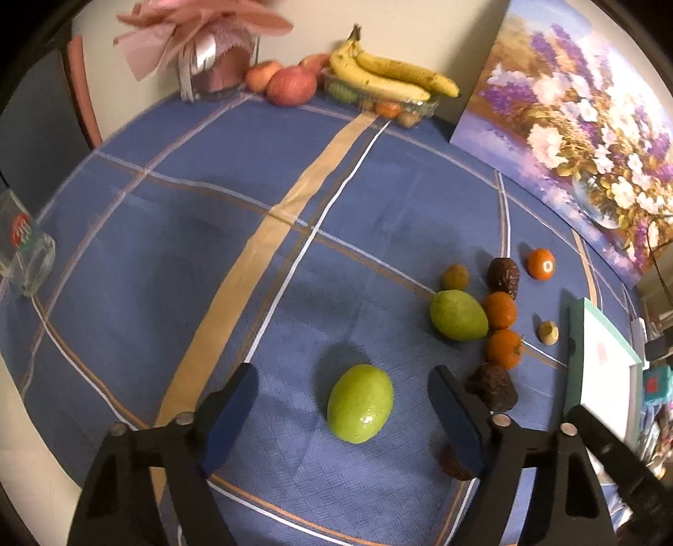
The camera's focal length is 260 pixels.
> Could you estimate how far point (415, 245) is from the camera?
Relative to the camera, point (415, 245) sits at a depth of 0.229 m.
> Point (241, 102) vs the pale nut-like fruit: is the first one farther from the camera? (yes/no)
yes
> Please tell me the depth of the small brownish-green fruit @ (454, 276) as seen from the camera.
The small brownish-green fruit @ (454, 276) lies at roughly 0.202 m from the camera.
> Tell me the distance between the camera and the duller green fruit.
The camera sees the duller green fruit at a depth of 0.173 m.
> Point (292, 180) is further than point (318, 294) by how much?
With point (318, 294) set to zero depth, point (292, 180) sits at 0.045 m.
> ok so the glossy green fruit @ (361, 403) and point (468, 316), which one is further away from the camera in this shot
Depth comparison of the glossy green fruit @ (361, 403) and point (468, 316): the farther is point (468, 316).
